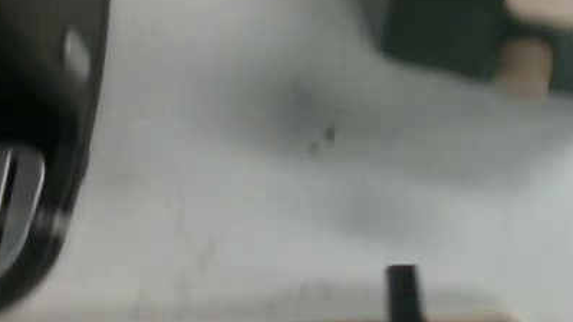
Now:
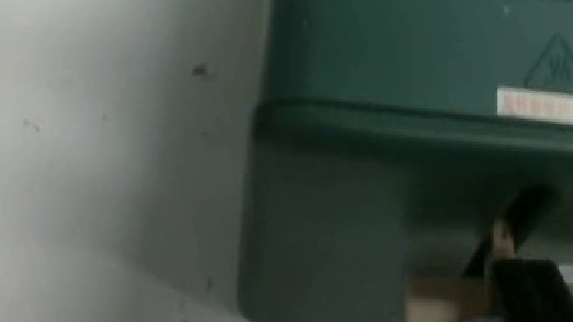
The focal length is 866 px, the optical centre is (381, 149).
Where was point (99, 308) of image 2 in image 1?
[290, 42]
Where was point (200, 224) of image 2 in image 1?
out of view
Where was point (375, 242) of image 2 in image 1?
out of view
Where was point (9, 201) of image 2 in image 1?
out of view
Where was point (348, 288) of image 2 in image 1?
[458, 25]
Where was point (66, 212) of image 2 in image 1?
out of view
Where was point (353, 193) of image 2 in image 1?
out of view
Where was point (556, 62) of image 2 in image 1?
out of view
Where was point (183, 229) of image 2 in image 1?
out of view
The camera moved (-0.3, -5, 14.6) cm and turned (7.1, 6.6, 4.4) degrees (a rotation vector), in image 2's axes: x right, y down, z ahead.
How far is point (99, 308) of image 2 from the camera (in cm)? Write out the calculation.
Match in image 1: (290, 42)
Lens distortion: small
Without the rotation = (290, 42) rotated by (-7.1, -6.6, -4.4) degrees = (184, 160)
Shift in y = 160 - 308 = -148 px
Pixels from centre = 160 - 149 = 11 px
Depth = (focal length * move down - pixels from centre * move ahead) / shift = (866 * (-5) - 11 * 14.6) / (-148) = (-4330 - 160.6) / (-148) = -4490.6 / (-148) = 30.3 cm
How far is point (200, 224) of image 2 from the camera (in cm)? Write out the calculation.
Match in image 1: out of view, so can't triangulate
Depth: about 32.7 cm
